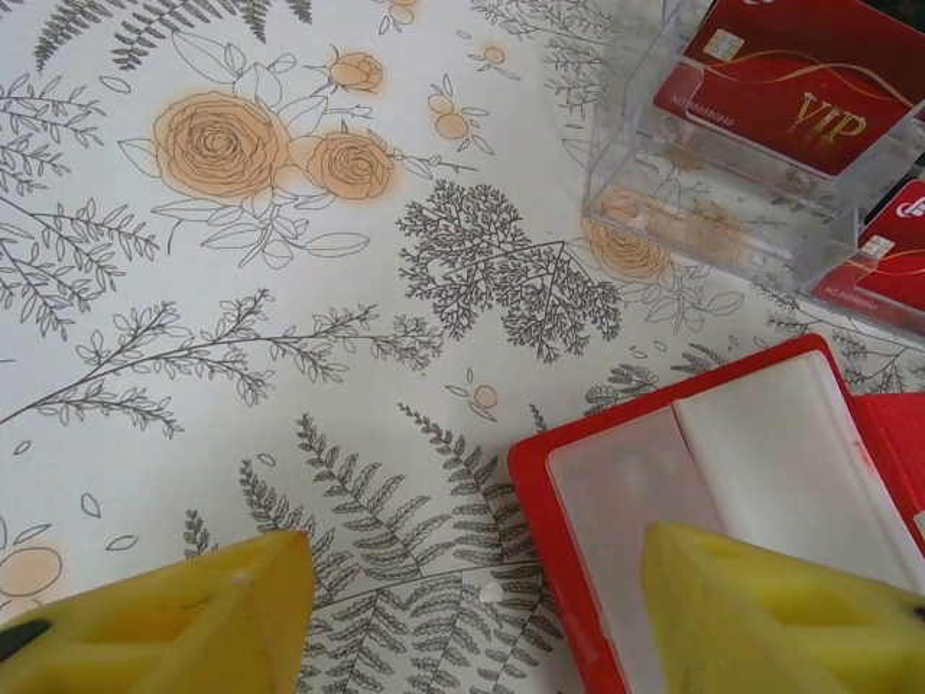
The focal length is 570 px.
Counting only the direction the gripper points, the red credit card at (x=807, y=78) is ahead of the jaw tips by 5.7 in.
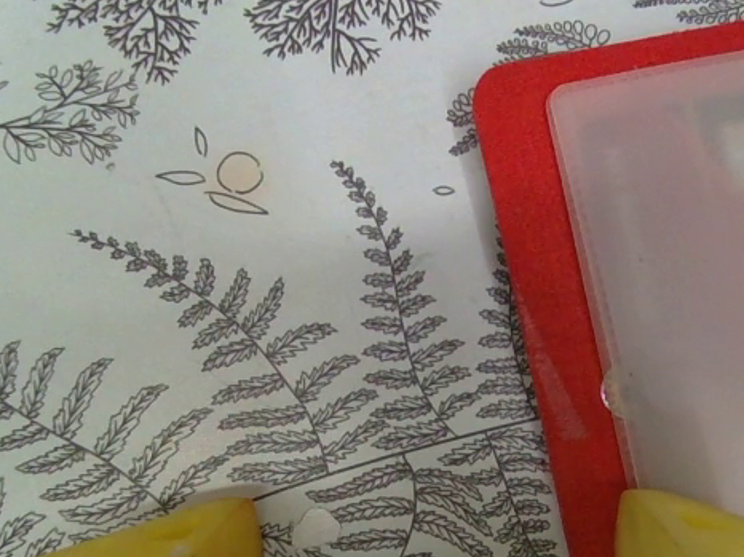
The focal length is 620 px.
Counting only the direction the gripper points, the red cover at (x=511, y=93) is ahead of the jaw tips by 1.3 in.
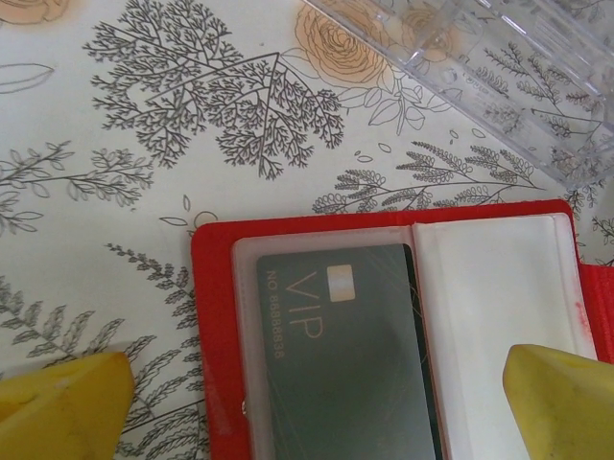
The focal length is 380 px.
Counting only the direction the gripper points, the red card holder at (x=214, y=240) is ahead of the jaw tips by 1.2 in.
